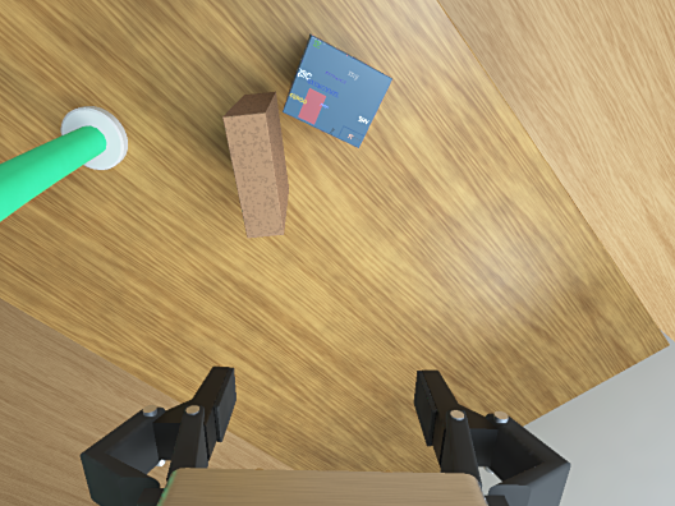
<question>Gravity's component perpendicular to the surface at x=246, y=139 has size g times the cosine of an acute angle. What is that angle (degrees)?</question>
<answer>0</answer>
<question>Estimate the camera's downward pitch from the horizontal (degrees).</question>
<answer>63</answer>
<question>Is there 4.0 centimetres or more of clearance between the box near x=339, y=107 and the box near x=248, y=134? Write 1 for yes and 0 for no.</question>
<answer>0</answer>
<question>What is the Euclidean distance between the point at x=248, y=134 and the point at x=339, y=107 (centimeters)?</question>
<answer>11.0</answer>
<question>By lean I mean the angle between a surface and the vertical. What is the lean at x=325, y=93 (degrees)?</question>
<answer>90</answer>
